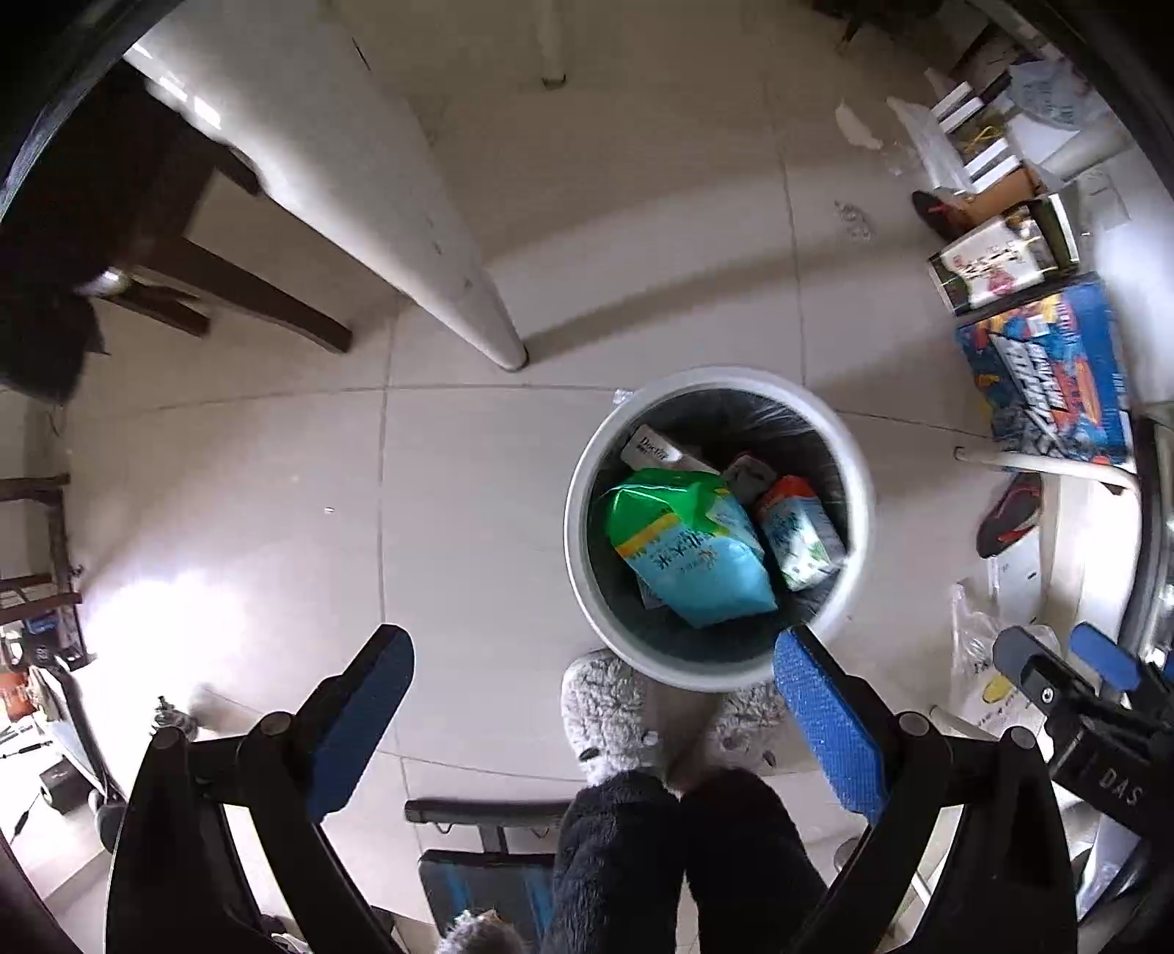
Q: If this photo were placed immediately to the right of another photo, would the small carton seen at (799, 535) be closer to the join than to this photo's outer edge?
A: no
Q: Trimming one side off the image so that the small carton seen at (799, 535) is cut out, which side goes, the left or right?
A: right
